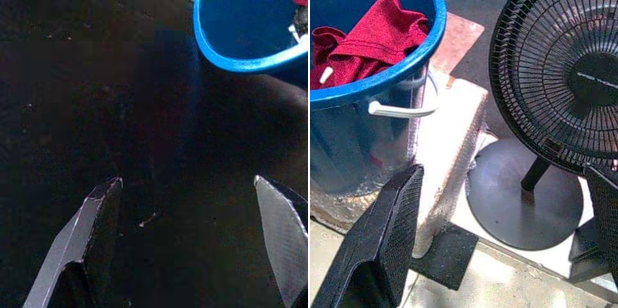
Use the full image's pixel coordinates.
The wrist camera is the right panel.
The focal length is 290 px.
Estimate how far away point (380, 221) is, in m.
0.077
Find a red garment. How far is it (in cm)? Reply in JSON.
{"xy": [367, 39], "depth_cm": 37.7}
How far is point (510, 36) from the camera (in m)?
0.438
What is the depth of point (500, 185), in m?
0.808
